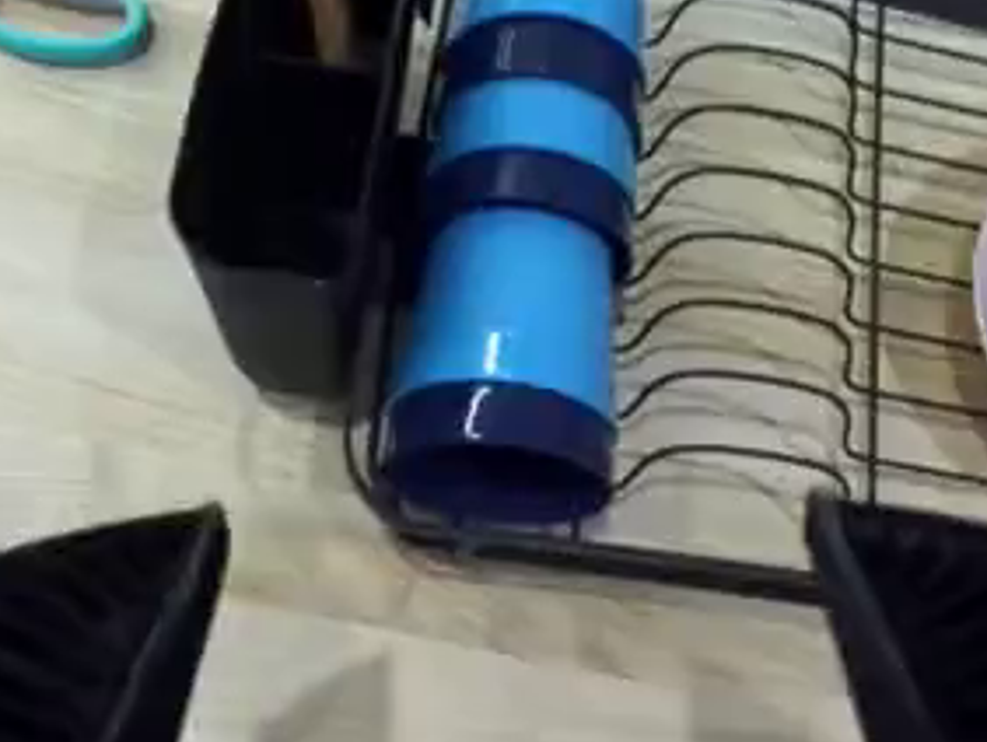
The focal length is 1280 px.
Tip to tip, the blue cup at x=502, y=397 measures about 10.3 centimetres.
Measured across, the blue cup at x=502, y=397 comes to 6.3 centimetres.
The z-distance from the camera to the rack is 54.4 centimetres.
